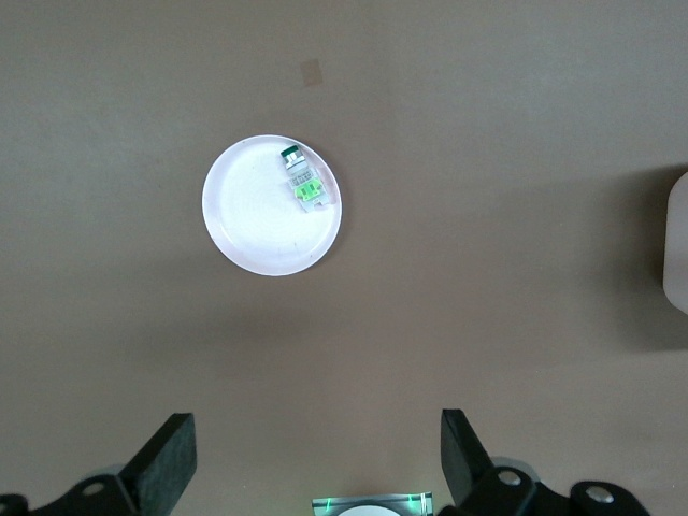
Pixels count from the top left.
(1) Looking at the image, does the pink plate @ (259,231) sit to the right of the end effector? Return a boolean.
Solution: false
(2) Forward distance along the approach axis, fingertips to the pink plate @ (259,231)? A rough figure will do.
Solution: The forward offset of the pink plate @ (259,231) from the gripper's fingertips along the gripper's pointing direction is 41 cm.
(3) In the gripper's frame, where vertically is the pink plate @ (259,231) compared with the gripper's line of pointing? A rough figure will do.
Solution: To bring the jaws onto the pink plate @ (259,231) vertically in the wrist view, the gripper should travel 7 cm up.
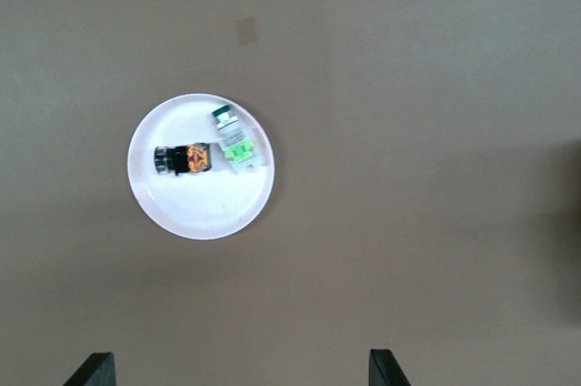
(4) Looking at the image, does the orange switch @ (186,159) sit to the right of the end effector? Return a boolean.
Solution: false
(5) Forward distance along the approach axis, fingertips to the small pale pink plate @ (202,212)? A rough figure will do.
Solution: The forward offset of the small pale pink plate @ (202,212) from the gripper's fingertips along the gripper's pointing direction is 41 cm.
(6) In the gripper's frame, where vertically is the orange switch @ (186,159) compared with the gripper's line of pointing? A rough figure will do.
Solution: To bring the jaws onto the orange switch @ (186,159) vertically in the wrist view, the gripper should travel 8 cm up.
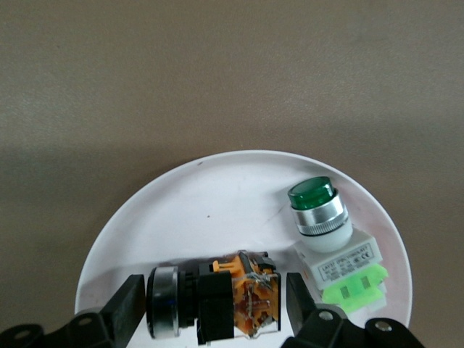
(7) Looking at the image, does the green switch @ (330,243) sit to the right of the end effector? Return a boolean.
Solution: true
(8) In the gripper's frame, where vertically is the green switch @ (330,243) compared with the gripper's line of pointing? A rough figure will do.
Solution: To bring the jaws onto the green switch @ (330,243) vertically in the wrist view, the gripper should travel 3 cm up.
